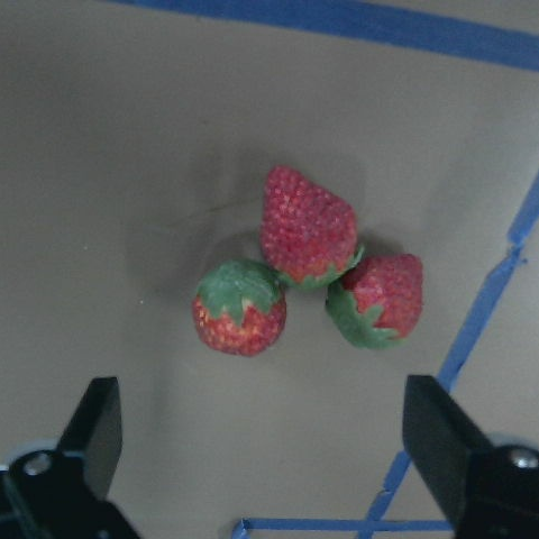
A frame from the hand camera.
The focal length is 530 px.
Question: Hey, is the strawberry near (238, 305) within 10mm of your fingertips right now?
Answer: no

